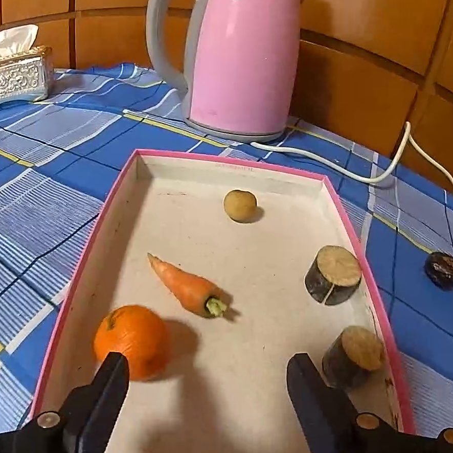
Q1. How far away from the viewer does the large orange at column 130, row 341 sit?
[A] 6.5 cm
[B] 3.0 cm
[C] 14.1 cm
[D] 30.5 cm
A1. C

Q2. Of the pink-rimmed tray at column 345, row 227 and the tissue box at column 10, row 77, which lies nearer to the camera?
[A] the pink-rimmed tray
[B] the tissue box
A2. A

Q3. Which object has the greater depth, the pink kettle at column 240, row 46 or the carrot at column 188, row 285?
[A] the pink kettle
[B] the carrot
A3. A

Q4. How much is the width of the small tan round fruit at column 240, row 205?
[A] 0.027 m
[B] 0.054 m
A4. A

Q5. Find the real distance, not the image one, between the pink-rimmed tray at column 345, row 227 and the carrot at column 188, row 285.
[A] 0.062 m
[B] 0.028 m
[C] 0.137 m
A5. C

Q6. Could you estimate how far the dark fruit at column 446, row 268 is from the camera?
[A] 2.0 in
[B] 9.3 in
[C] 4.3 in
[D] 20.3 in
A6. B

